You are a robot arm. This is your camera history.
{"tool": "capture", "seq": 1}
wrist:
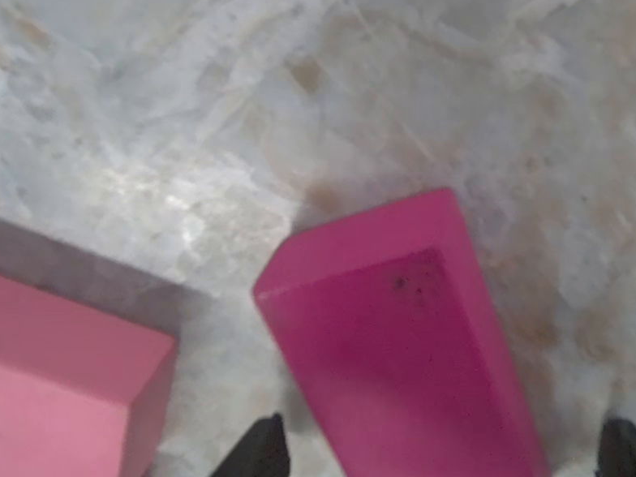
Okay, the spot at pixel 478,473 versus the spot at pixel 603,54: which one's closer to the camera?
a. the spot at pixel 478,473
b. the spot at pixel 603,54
b
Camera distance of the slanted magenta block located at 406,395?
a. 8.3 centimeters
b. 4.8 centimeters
a
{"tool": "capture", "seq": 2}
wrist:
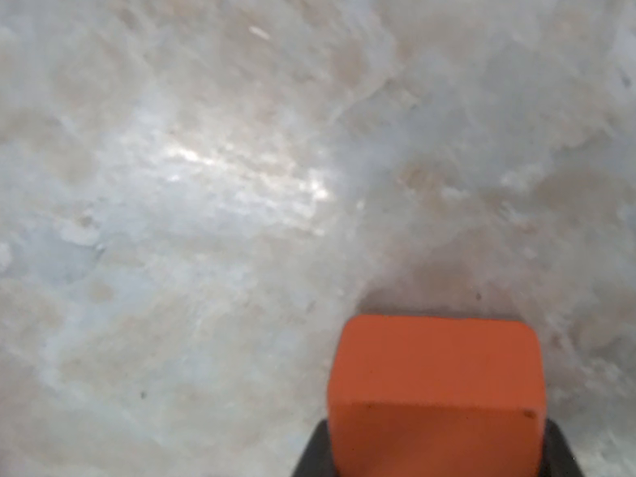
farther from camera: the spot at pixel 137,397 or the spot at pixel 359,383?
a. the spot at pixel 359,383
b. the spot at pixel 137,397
b
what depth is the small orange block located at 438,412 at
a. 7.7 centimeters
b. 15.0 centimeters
a
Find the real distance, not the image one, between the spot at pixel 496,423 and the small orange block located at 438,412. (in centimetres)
0.8 centimeters
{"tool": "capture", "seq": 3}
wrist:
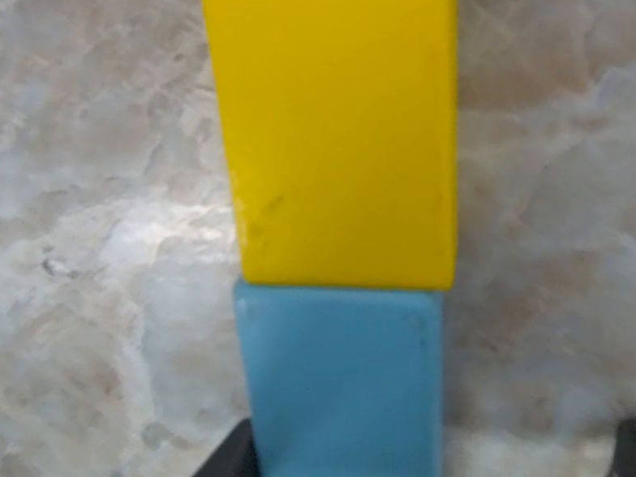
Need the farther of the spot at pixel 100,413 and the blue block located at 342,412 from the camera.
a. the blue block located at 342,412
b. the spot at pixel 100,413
b
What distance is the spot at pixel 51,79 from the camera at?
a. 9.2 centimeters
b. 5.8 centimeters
a
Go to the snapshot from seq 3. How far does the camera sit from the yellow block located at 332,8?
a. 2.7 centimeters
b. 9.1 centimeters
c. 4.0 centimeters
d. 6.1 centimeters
d
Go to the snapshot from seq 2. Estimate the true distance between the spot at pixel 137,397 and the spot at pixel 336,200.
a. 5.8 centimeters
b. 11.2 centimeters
a
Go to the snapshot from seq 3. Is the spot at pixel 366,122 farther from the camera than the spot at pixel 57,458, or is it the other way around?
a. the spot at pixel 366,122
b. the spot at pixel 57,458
b
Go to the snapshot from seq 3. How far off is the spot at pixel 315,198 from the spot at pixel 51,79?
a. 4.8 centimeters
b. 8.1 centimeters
a
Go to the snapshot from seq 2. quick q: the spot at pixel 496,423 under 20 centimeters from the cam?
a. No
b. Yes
b
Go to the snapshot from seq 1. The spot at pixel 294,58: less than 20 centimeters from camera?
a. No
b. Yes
b
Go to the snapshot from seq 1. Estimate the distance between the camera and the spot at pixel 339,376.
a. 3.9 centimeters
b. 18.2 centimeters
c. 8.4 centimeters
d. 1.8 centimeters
c
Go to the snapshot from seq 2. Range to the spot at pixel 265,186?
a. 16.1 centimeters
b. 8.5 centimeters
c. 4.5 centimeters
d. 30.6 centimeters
b
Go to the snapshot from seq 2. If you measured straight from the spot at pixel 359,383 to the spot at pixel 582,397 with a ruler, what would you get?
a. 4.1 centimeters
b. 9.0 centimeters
a
